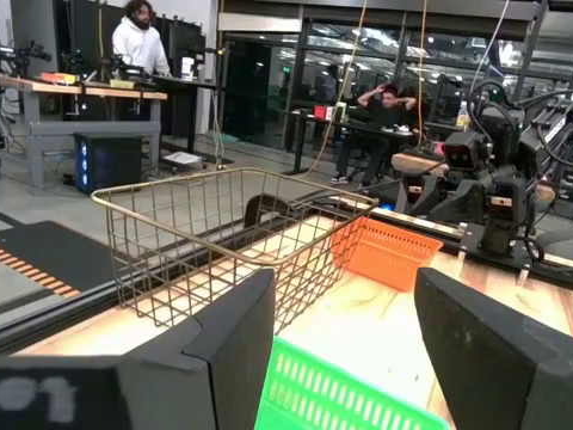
the green basket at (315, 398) up/down offset (gripper frame) (inches): 6.8 down
side offset from the gripper to the green basket (inches): 0.4 to the left
the green basket along-axis offset from the jaw tips (inches): 5.2
